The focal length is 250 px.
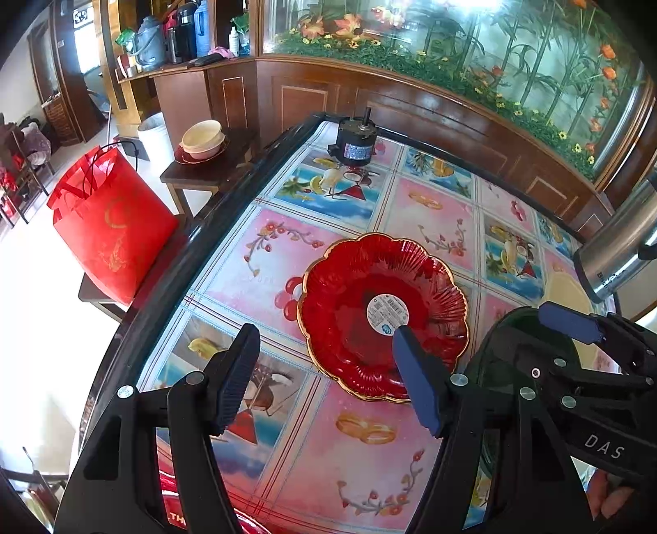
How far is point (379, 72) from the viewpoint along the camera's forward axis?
2.515 feet

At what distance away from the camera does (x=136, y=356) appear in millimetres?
185

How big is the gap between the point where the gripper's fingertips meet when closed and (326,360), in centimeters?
6.6

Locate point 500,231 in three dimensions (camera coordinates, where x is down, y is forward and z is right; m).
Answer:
(-0.057, 0.318, 0.267)

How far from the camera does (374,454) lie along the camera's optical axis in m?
0.168

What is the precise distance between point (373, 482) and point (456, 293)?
193 millimetres

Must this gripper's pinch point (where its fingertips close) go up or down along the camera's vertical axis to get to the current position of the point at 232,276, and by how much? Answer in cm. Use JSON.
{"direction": "up", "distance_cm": 2.7}

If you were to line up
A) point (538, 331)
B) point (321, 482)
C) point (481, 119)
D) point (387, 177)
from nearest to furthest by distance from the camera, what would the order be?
point (321, 482) → point (538, 331) → point (387, 177) → point (481, 119)

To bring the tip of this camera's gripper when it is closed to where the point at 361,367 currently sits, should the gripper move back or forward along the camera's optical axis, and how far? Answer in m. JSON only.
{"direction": "forward", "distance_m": 0.068}

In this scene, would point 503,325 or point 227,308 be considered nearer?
point 503,325

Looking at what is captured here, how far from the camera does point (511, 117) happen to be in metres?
0.701

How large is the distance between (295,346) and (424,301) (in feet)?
0.441

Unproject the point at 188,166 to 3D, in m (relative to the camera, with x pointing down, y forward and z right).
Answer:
(-0.346, 0.715, -0.464)

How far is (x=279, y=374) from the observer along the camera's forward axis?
0.199 metres

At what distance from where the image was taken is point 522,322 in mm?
181

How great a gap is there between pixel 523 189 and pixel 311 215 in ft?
3.896

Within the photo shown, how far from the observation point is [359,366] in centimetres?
20.0

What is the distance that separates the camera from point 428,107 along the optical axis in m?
0.816

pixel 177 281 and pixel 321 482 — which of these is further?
pixel 177 281

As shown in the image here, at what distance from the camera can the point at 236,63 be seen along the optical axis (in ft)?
2.649

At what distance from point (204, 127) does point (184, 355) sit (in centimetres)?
80.4

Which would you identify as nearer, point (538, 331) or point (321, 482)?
point (321, 482)

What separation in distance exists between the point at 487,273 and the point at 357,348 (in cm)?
19.7

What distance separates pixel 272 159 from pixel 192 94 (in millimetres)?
1047

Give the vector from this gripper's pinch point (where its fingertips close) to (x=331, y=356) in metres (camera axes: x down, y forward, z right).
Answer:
(0.035, 0.063, 0.005)

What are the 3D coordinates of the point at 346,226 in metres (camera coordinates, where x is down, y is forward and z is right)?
(-0.048, 0.286, 0.024)

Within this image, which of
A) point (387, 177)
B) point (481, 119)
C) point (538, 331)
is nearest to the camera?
point (538, 331)
